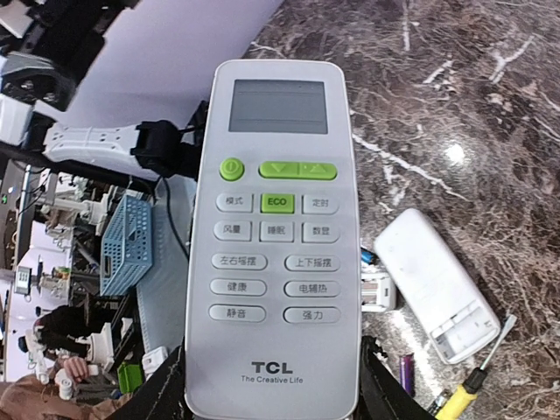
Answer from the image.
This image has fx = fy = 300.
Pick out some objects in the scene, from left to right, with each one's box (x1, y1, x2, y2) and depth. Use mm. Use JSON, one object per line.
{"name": "blue plastic basket", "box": [101, 195, 153, 296], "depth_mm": 683}
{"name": "white plastic remote", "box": [374, 208, 500, 364], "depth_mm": 187}
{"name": "yellow screwdriver", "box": [436, 315, 517, 420], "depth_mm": 164}

